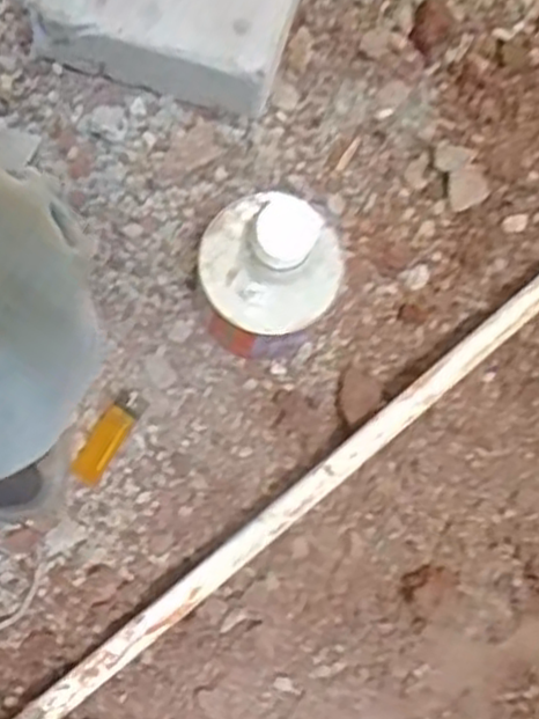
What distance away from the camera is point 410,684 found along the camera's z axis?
587 millimetres

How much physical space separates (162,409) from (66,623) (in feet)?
0.57

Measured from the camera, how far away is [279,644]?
566 millimetres

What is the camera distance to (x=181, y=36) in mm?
618

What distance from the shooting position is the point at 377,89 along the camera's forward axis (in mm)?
712

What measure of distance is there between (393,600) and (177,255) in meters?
0.31

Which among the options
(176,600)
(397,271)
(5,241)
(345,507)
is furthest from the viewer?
(397,271)

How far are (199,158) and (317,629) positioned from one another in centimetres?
37.2

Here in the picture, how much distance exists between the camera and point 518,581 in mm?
606

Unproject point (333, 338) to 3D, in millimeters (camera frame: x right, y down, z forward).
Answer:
(48, -15, 656)

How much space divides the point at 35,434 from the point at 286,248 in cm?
35.3

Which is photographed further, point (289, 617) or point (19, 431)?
point (289, 617)

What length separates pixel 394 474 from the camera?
619 millimetres

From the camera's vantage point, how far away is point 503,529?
61.6cm

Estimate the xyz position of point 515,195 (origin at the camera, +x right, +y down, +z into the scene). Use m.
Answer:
(0.185, -0.125, 0.680)

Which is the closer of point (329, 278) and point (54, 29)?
point (329, 278)

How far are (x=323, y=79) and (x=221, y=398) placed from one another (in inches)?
10.89

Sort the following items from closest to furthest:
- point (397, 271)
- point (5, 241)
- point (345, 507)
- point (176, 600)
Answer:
point (5, 241), point (176, 600), point (345, 507), point (397, 271)

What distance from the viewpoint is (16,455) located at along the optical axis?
246 mm

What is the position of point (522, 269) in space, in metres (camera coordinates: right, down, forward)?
(0.191, -0.068, 0.677)

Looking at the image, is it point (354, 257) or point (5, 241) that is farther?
point (354, 257)

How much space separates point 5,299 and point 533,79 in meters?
0.60

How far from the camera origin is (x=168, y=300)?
653 millimetres
